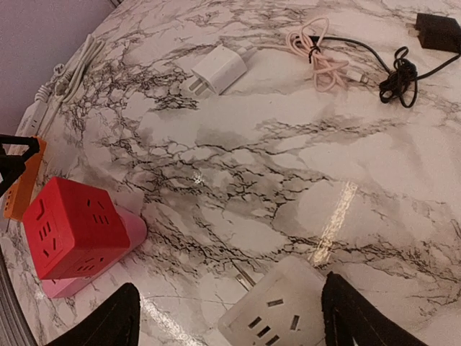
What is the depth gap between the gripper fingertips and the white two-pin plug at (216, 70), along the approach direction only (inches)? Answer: 7.5in
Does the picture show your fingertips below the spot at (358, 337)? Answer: no
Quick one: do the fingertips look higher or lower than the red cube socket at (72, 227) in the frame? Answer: lower
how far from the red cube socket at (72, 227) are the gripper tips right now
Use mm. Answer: 109mm
